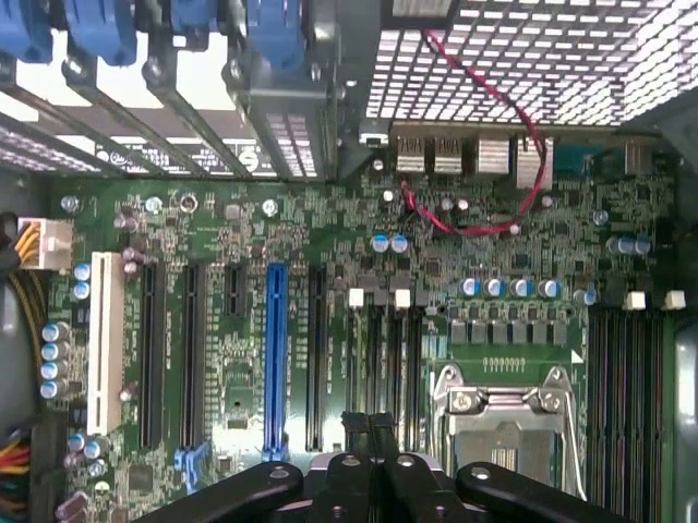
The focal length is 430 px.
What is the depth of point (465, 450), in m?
0.22
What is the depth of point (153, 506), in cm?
21.4
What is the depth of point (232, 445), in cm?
21.5
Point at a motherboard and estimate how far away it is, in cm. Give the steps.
Location: (255, 311)
Endpoints: (54, 343), (669, 320)
Size in the image = √((669 - 54)² + (343 - 320)²) = 615 px
True size ≈ 31.3 cm
Depth = focal length × true size / size in the image = 430 × 31.3 / 615 = 21.9 cm
